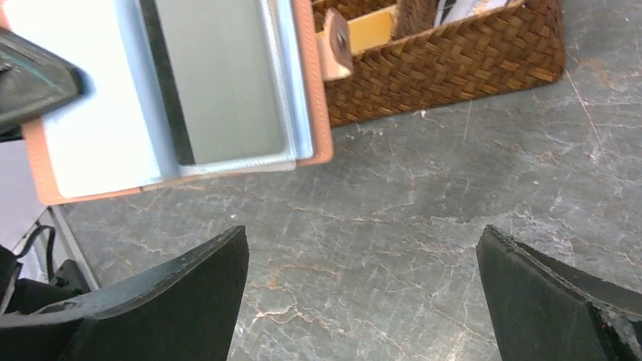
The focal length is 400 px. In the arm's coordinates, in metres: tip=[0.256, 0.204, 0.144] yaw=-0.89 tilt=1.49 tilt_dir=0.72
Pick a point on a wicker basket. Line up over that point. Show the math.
Wicker basket: at (493, 53)
Where the gripper would land: (466, 320)
Offset right in the image: about 0.060 m
Offset up in the image: about 0.168 m
Image right, in the arm's axes = (cos(yaw), sin(yaw)) = (cos(-0.89), sin(-0.89)) = (0.629, -0.777)
Image up, in the arm's axes = (-sin(yaw), cos(yaw)) = (0.777, 0.629)
Move = offset right * image right + offset up * image up = 0.060 * (0.629, -0.777) + 0.168 * (0.777, 0.629) = (0.168, 0.059) m
New position = tip + move = (0.256, 0.204) + (0.168, 0.059) = (0.424, 0.263) m
Length of the move = sqrt(0.168^2 + 0.059^2) = 0.178 m
Lined up to begin with (within 0.02 m)? 0.178 >= 0.02, so no
